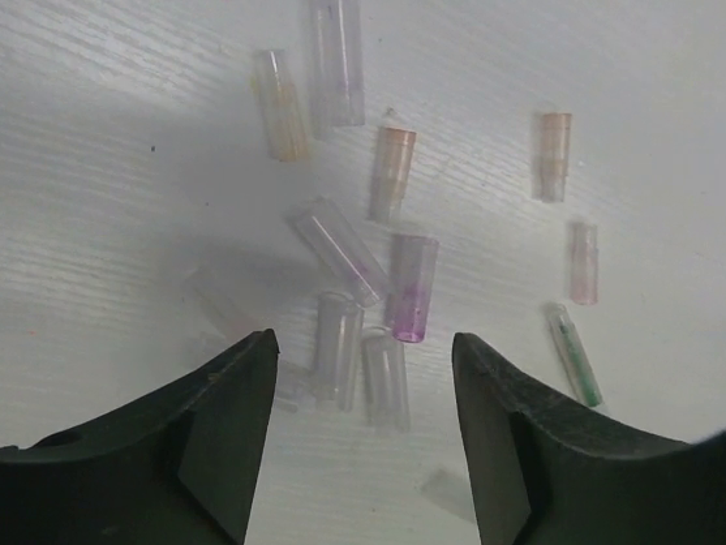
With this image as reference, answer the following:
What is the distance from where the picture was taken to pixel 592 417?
0.081m

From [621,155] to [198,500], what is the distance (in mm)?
194

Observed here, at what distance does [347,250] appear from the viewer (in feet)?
0.598

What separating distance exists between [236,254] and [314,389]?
5.9 centimetres

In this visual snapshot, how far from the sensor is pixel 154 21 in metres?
0.150

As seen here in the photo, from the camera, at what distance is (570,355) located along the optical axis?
0.219m

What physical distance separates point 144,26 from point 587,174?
162 mm

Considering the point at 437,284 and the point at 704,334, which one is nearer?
the point at 437,284

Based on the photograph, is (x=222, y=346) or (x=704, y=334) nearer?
(x=222, y=346)

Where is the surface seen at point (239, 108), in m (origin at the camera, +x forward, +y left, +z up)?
(0.162, 0.038, 0.051)

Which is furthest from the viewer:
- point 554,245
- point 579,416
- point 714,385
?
point 714,385

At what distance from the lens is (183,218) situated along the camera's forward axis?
16.6 centimetres

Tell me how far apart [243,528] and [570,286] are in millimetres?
158

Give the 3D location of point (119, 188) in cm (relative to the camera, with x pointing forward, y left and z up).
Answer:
(15.9, 7.5, 2.6)

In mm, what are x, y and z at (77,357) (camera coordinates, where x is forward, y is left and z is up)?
(170, 94, -28)

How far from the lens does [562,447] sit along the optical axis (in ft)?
0.209

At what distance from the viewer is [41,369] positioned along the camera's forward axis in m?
0.168

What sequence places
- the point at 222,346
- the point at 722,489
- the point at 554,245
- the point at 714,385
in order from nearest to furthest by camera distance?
the point at 722,489 → the point at 222,346 → the point at 554,245 → the point at 714,385

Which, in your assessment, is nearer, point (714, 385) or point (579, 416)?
point (579, 416)

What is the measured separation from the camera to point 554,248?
0.669 feet

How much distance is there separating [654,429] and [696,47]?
6.95 inches

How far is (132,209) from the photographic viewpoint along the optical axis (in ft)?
0.531

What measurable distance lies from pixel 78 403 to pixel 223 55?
0.123 m
